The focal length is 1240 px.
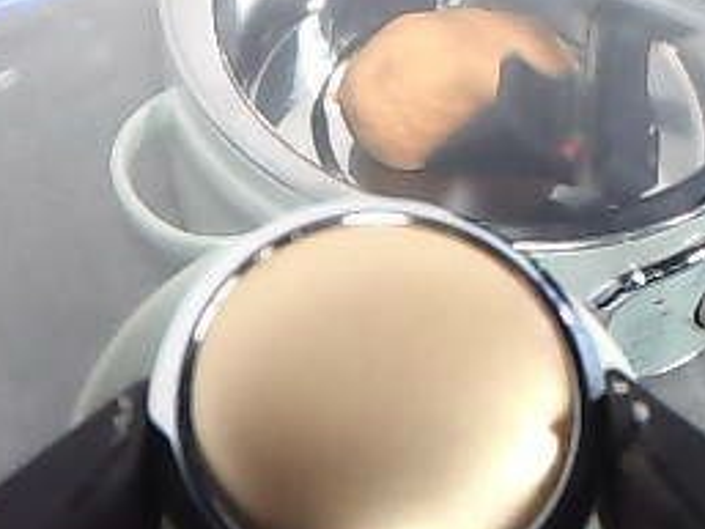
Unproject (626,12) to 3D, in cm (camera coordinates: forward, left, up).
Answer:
(18.8, -4.2, 3.9)

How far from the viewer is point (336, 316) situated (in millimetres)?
116

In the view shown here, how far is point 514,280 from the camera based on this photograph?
4.66 inches

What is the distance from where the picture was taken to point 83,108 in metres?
0.44

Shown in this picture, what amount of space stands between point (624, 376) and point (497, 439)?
2.5 centimetres

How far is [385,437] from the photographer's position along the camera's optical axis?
11.1cm

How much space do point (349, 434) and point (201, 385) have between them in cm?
1.4

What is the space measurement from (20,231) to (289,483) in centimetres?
42.5

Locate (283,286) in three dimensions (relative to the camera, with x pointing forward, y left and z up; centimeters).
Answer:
(11.8, 0.6, -0.2)

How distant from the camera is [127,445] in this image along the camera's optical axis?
114 millimetres

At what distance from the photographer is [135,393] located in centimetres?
12.6

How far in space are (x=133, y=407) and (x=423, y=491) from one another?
3.1 cm

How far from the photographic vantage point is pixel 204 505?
0.11m

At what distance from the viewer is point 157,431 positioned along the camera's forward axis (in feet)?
0.39

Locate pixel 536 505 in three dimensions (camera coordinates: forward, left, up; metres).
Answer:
(0.109, -0.016, -0.021)

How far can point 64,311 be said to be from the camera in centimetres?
49.6

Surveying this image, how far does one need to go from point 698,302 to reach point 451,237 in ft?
1.02
